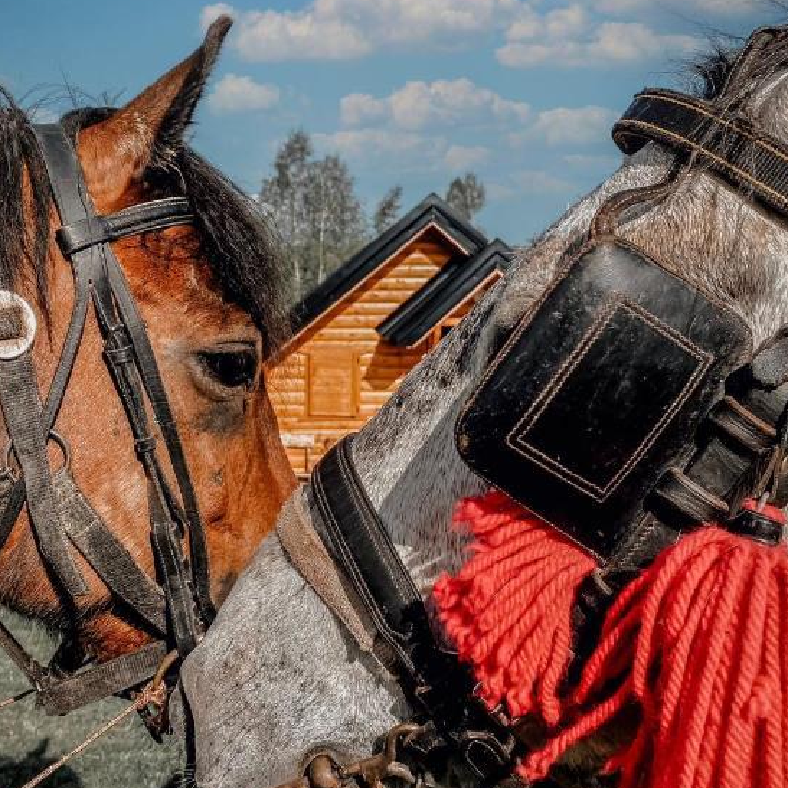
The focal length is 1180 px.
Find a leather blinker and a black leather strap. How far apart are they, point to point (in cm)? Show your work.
Leather blinker: pixel (601, 394), depth ≈ 57.7 cm
Black leather strap: pixel (136, 372), depth ≈ 93.9 cm
Offset in the image plane ≈ 29.8 cm
Depth offset = 93.9 - 57.7 = 36.2 cm
Distance = √(offset in the image plane² + depth offset²) = √(29.8² + 36.2²) = 46.9 cm
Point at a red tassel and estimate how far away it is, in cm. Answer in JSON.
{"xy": [515, 604], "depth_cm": 60.2}
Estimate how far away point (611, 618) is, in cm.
58.4
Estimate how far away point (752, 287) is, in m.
0.583
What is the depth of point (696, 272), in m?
0.587
